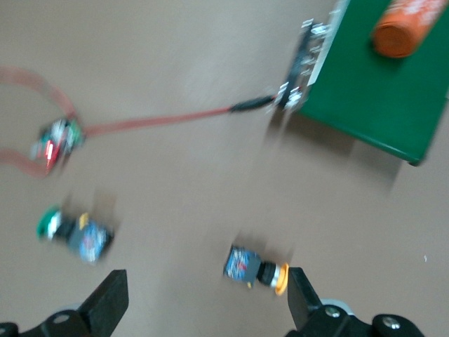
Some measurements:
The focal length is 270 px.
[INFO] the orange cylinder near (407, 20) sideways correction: 19 centimetres to the right
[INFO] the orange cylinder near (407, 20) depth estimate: 27 centimetres
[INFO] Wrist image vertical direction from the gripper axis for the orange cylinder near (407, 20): Up
